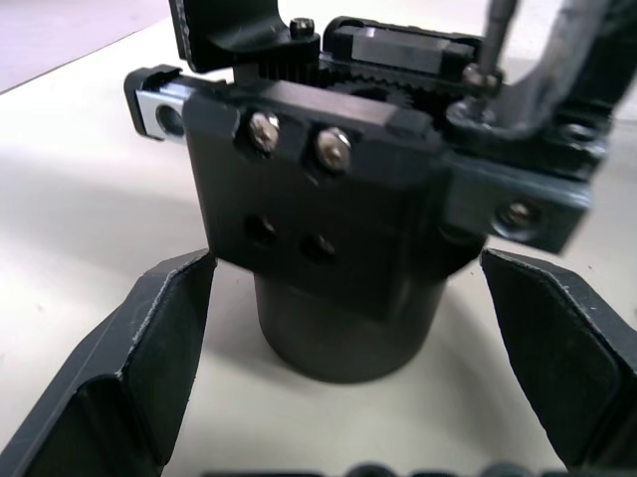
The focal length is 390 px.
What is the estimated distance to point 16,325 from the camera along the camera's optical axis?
10.1cm

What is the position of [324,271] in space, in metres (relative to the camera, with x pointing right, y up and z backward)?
(0.002, -0.006, -0.061)

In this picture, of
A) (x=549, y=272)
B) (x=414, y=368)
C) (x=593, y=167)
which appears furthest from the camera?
(x=414, y=368)

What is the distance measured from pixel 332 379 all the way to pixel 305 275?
4.0 centimetres

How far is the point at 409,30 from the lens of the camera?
80mm

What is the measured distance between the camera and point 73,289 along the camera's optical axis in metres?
0.109

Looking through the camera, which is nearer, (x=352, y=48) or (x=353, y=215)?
(x=353, y=215)

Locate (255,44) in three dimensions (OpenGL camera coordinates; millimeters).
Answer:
(-11, 36, -74)

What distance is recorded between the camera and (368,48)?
0.079m

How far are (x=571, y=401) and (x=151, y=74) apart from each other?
9.3 centimetres

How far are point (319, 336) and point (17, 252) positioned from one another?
10.1 centimetres

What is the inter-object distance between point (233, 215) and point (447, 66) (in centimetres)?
5.0

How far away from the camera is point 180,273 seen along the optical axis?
76 mm

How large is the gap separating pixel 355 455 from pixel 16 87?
0.250 m

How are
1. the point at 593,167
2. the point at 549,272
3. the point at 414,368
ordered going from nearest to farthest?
the point at 593,167, the point at 549,272, the point at 414,368

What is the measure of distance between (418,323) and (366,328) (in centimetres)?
1.4

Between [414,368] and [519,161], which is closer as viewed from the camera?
[519,161]

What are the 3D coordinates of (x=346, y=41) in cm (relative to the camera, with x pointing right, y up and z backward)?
(0.7, 4.1, -8.1)

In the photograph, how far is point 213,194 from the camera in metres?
0.061

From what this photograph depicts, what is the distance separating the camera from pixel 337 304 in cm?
6.4

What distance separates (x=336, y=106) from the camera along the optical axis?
0.055 m

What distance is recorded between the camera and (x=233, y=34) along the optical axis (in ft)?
0.233

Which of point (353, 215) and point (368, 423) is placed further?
point (368, 423)
